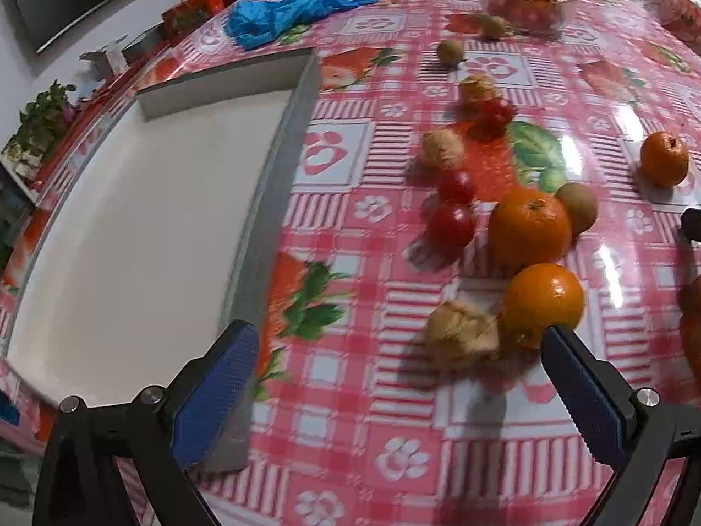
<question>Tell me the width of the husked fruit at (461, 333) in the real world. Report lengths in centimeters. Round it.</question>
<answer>Side to side, the width of the husked fruit at (461, 333) is about 3 centimeters.</answer>
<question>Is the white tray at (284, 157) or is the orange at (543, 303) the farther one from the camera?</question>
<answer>As for the white tray at (284, 157) and the orange at (543, 303), the farther away is the white tray.</answer>
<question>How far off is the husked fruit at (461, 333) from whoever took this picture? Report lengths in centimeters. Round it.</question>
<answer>The husked fruit at (461, 333) is at a depth of 12 centimeters.</answer>
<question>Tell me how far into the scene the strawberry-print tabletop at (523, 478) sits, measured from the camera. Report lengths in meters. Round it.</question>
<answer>The estimated depth of the strawberry-print tabletop at (523, 478) from the camera is 0.10 meters.</answer>
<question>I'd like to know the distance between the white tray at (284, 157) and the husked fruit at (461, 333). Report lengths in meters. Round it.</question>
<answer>Going straight from the white tray at (284, 157) to the husked fruit at (461, 333) covers 0.13 meters.</answer>
